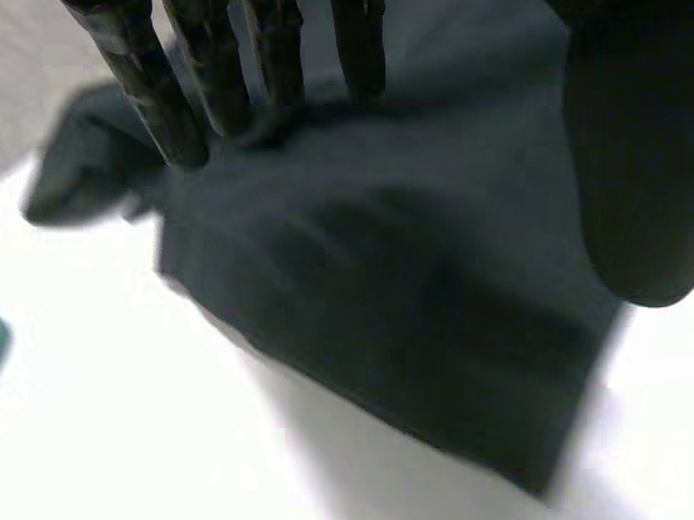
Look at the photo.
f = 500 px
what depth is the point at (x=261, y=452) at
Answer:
22 cm
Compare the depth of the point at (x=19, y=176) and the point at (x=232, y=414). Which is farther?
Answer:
the point at (x=19, y=176)
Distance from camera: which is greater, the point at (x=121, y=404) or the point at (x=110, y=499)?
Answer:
the point at (x=121, y=404)
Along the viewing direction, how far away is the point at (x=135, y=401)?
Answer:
26 cm
